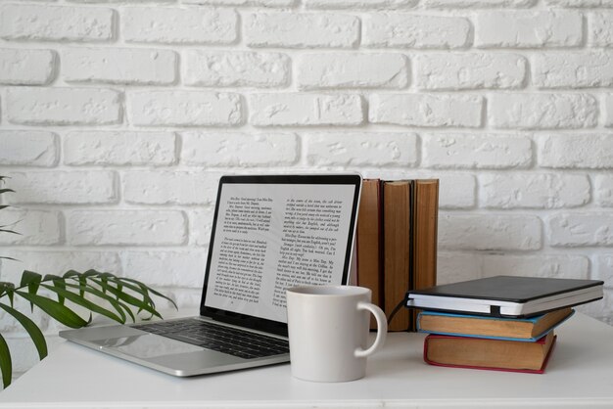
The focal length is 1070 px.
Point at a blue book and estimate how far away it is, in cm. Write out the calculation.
Pixel: (492, 324)
Edges: (417, 326), (574, 312)
Apparent span = √((574 - 417)² + (326 - 312)²) = 158 px
Actual span ≈ 16.3 cm
Distance from the camera = focal length · actual span / apparent span = 1070 · 16.3 / 158 = 110.4 cm
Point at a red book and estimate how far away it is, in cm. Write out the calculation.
Pixel: (489, 353)
Edges: (424, 350), (550, 354)
Apparent span = √((550 - 424)² + (354 - 350)²) = 126 px
Actual span ≈ 13.0 cm
Distance from the camera = focal length · actual span / apparent span = 1070 · 13.0 / 126 = 110.4 cm
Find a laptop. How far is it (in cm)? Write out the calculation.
Pixel: (248, 277)
Edges: (145, 365), (359, 177)
Apparent span = √((359 - 145)² + (365 - 177)²) = 285 px
Actual span ≈ 33.8 cm
Distance from the camera = focal length · actual span / apparent span = 1070 · 33.8 / 285 = 126.9 cm
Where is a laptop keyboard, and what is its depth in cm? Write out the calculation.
Pixel: (217, 338)
Edges: (131, 326), (288, 351)
Apparent span = √((288 - 131)² + (351 - 326)²) = 159 px
Actual span ≈ 18.0 cm
Distance from the camera = focal length · actual span / apparent span = 1070 · 18.0 / 159 = 121.1 cm
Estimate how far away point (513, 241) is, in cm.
152.8
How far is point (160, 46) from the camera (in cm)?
151.8
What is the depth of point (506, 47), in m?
1.520
